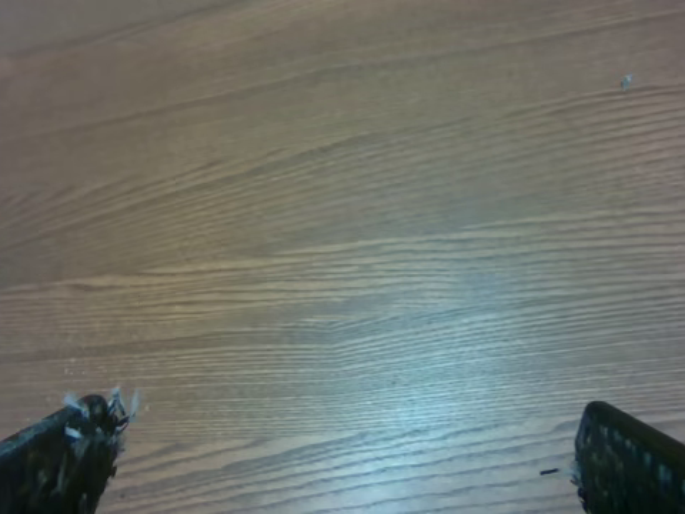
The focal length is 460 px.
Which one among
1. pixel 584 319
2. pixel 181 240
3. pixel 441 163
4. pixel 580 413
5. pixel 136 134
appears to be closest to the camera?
pixel 580 413

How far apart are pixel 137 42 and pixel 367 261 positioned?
18.22 inches

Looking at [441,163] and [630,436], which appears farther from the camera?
[441,163]

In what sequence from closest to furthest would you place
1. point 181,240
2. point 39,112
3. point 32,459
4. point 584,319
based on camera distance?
point 32,459 < point 584,319 < point 181,240 < point 39,112

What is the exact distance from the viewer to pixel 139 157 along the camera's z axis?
1.739 ft

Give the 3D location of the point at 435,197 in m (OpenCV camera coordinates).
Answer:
(0.086, -0.054, 0.422)

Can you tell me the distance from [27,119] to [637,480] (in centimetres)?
73.3

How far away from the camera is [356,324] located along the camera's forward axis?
39.2cm

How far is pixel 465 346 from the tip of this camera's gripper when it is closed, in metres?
0.287

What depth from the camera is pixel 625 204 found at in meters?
0.378

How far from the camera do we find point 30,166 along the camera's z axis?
0.567 m

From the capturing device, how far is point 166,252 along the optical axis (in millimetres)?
468

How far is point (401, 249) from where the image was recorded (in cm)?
41.0

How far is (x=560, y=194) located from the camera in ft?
1.296

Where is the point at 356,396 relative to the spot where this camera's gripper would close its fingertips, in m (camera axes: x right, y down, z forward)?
(0.009, 0.076, 0.273)

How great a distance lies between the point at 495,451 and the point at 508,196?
0.212 metres

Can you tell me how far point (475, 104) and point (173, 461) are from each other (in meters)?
0.424

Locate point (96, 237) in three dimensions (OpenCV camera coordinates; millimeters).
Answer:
(-262, -21, 497)

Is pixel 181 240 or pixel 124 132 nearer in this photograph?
pixel 181 240

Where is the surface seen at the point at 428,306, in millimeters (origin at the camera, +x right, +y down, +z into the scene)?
(72, 41, 384)

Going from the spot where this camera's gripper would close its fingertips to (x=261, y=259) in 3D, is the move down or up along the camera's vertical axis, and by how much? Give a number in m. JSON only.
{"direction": "up", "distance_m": 0.032}

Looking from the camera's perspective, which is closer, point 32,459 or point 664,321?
point 32,459

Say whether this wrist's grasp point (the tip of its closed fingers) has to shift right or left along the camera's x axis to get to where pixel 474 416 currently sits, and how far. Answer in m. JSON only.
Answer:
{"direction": "right", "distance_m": 0.096}

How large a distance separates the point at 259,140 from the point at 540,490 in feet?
1.338

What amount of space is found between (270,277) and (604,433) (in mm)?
363

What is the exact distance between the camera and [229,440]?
378 millimetres

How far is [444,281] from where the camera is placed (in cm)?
38.8
